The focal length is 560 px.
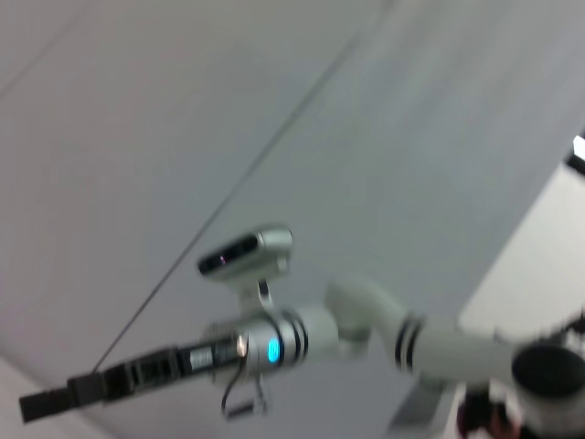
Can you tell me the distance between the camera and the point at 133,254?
832mm

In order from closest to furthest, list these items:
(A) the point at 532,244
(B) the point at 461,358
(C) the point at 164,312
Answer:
(B) the point at 461,358 < (C) the point at 164,312 < (A) the point at 532,244

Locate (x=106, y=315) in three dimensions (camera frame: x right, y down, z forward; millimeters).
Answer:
(-261, 134, 815)

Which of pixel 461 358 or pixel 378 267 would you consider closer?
pixel 461 358

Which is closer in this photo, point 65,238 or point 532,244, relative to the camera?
point 65,238

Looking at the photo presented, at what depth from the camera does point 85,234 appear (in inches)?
32.84

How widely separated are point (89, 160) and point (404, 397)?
1.933ft

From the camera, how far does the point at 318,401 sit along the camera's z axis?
806 mm

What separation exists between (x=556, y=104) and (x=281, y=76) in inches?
17.57

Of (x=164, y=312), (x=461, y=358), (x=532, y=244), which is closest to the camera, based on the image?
(x=461, y=358)

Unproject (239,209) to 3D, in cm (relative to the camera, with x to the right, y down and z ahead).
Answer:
(-7.2, -2.0, 85.3)

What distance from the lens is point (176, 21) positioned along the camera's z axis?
909 millimetres

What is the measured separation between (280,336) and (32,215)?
491 mm

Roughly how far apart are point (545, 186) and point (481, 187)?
0.103m

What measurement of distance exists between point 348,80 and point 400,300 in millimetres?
359

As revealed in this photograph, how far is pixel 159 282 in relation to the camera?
0.827 meters

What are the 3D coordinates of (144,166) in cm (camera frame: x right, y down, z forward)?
(-21.7, -8.6, 85.8)

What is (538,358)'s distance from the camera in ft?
1.519

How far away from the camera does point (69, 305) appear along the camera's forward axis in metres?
0.815

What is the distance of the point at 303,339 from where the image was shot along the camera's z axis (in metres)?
0.556

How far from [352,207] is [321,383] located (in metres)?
0.268

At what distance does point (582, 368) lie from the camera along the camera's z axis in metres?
0.449
